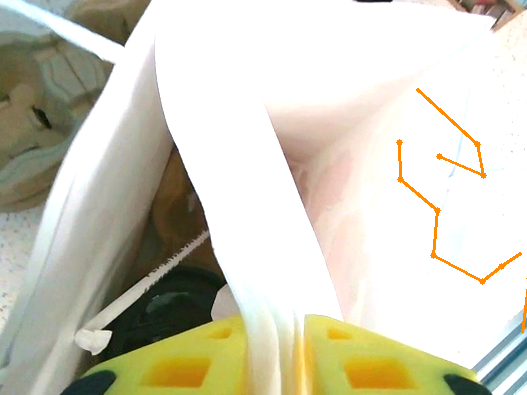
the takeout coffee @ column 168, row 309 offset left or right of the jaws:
left: 63 mm
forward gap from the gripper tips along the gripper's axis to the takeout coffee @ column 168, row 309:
93 mm
